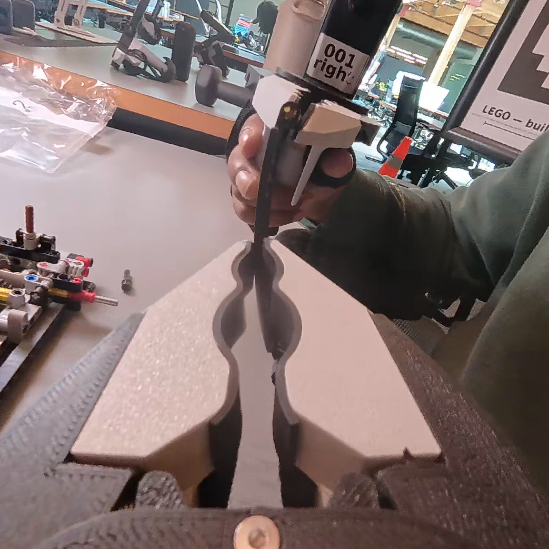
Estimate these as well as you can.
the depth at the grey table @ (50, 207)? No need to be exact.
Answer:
Approximately 363 mm
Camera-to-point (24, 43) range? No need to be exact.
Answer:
Approximately 678 mm
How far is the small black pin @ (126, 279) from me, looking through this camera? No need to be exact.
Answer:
Approximately 297 mm
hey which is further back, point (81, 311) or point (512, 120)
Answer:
Point (512, 120)
